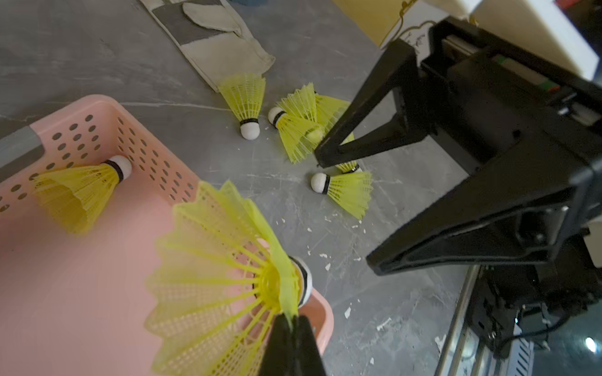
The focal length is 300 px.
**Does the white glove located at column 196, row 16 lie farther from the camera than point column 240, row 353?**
Yes

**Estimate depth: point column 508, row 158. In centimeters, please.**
Roughly 11.8 cm.

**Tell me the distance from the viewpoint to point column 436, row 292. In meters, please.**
0.460 m or so.

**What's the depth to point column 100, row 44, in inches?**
14.6 in or so.

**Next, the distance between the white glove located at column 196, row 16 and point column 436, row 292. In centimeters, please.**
Looks like 53.0 cm.

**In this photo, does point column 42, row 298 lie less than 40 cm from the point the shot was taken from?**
Yes

